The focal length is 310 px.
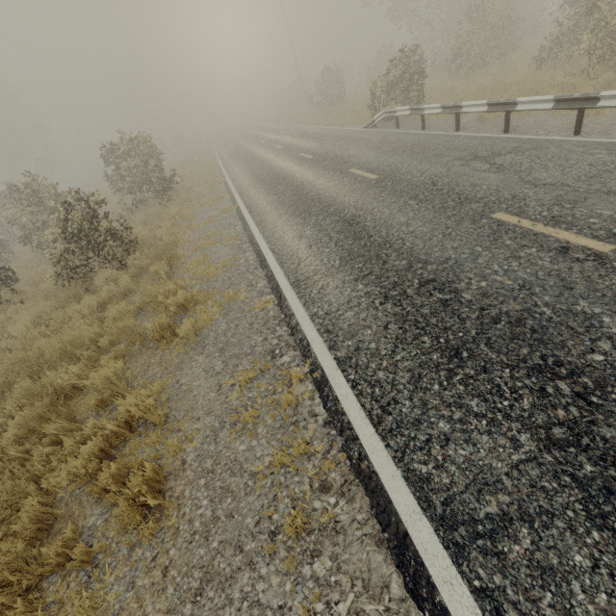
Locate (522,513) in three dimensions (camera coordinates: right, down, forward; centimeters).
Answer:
(147, 141, 212)

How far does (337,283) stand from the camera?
199 inches

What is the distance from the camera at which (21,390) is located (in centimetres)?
541

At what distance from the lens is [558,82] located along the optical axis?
10.6 m

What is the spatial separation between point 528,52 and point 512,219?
2005 centimetres

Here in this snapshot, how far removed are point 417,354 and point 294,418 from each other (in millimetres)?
1560

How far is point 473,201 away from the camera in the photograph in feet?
18.7

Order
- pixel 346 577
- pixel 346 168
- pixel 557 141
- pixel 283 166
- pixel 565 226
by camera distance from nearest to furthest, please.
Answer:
pixel 346 577 < pixel 565 226 < pixel 557 141 < pixel 346 168 < pixel 283 166

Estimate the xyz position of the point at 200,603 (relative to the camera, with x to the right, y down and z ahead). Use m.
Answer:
(-0.85, 2.33, 2.44)

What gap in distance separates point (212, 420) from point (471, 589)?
2.97 meters

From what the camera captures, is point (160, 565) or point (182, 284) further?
point (182, 284)

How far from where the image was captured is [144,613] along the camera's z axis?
98.2 inches

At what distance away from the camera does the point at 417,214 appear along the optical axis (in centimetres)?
600

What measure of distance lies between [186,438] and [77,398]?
118 inches

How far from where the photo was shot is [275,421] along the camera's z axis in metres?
3.57

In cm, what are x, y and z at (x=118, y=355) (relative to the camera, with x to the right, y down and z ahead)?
(-336, 85, 547)

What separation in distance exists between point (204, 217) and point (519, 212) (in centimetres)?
1040

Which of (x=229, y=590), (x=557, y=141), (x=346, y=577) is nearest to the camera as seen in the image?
(x=346, y=577)

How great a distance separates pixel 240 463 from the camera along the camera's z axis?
329 centimetres

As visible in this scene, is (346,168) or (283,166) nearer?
(346,168)

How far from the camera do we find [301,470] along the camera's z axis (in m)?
2.95

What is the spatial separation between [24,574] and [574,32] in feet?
70.4

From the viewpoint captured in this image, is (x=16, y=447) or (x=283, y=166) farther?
(x=283, y=166)
